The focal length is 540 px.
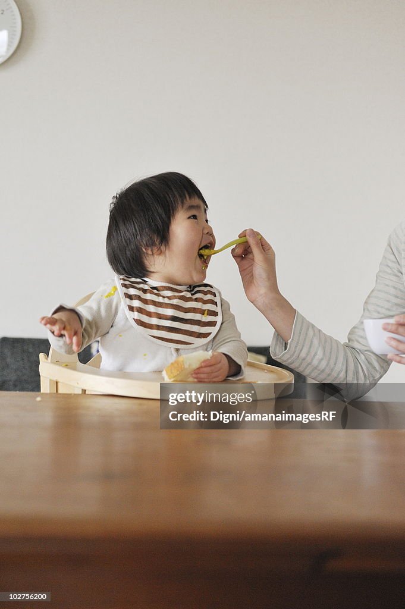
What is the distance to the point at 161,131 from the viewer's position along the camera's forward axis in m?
2.12

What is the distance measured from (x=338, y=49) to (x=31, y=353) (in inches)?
65.2

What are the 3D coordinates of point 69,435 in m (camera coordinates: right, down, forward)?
(-0.05, 0.05, 0.22)

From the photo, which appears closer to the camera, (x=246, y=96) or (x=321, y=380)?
(x=321, y=380)

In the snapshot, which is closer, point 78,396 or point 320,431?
point 320,431

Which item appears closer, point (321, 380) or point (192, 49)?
point (321, 380)

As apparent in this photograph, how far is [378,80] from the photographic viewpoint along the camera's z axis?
2.13 metres

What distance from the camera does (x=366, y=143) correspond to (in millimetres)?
2137

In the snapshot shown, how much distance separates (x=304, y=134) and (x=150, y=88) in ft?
2.06

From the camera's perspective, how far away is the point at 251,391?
0.49m

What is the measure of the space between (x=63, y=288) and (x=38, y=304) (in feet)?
0.38

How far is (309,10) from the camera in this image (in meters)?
2.11

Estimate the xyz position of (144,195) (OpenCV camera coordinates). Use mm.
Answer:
(-136, -258, 1277)

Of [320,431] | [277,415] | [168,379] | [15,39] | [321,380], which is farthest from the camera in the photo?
[15,39]

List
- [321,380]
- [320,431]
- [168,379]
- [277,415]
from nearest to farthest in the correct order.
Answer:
[320,431], [277,415], [168,379], [321,380]

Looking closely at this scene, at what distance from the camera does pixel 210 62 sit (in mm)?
2107

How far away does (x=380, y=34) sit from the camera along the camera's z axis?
211 centimetres

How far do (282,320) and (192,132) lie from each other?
1476mm

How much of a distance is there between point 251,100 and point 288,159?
27 cm

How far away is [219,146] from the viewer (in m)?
2.13

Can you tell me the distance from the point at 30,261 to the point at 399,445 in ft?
6.82

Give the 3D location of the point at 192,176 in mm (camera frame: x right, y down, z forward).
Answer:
(-38, -504, 2135)

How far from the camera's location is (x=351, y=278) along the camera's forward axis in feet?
7.06
